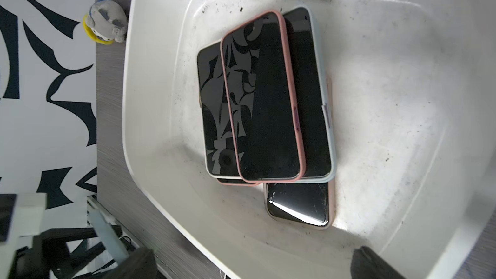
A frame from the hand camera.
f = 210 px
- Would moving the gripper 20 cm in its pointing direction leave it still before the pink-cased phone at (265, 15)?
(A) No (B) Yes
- A
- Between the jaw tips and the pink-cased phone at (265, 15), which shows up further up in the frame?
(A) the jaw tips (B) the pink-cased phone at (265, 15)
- B
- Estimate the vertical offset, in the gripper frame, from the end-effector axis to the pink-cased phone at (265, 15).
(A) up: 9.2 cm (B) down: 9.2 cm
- A
